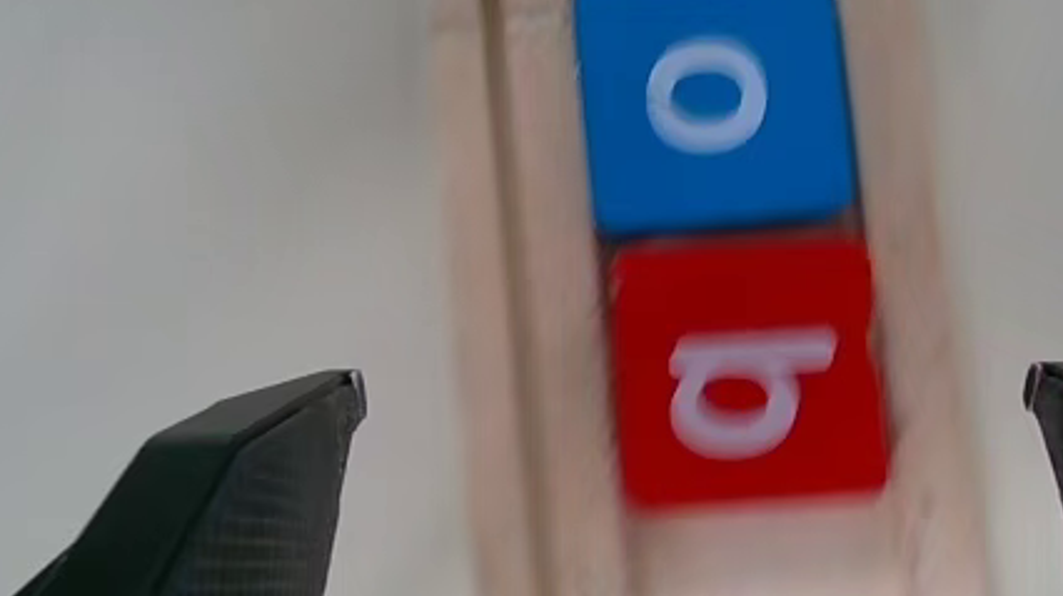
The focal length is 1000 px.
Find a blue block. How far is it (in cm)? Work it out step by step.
Pixel: (707, 58)
Edge pixels: (585, 108), (844, 82)
Size in pixels = sqrt((844 - 585)^2 + (108 - 82)^2) = 260 px
True size: about 3.2 cm
Depth = focal length * true size / size in pixels = 1000 * 3.2 / 260 = 12.3 cm
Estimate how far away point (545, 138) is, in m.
0.127
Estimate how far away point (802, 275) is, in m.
0.118
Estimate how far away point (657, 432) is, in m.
0.119
